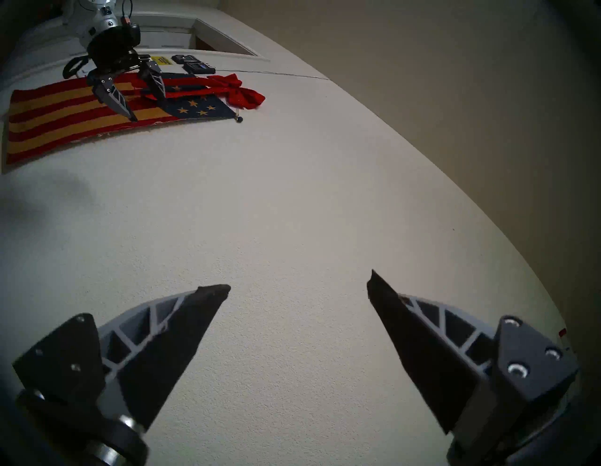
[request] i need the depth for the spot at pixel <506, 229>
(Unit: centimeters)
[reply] 151.2 centimeters
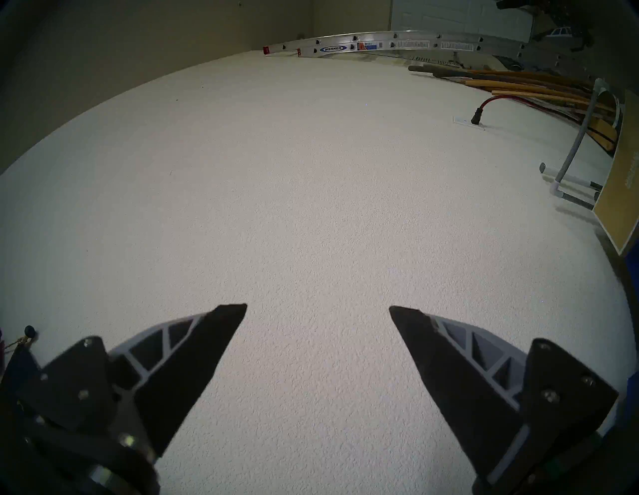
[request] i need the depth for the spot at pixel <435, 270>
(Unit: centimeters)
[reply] 34.7 centimeters
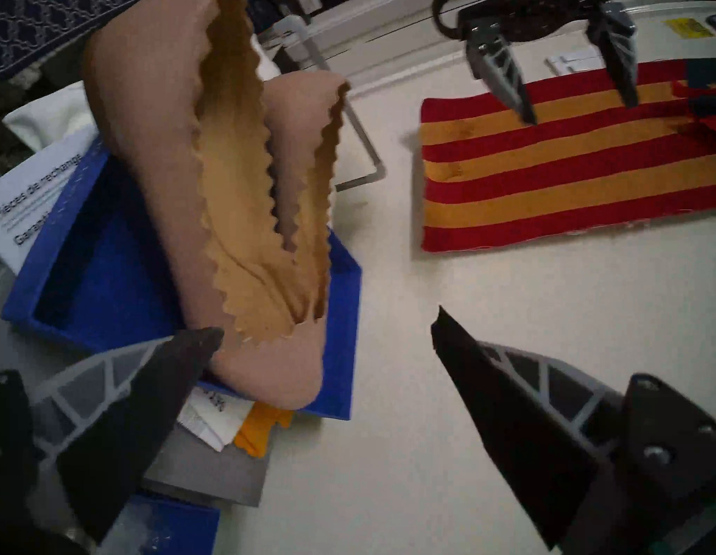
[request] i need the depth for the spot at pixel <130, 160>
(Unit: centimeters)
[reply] 11.7 centimeters
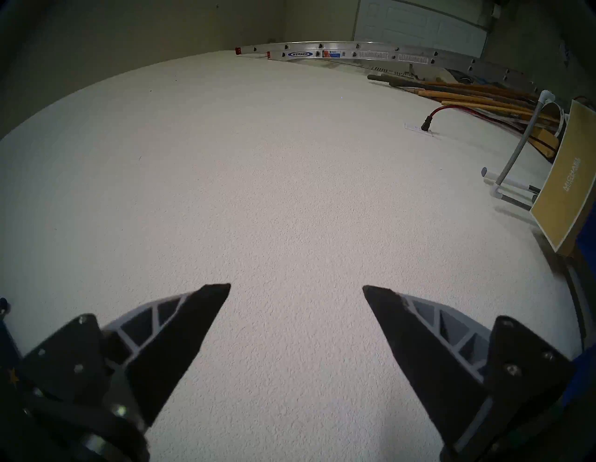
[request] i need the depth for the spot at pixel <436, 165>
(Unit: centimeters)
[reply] 62.7 centimeters
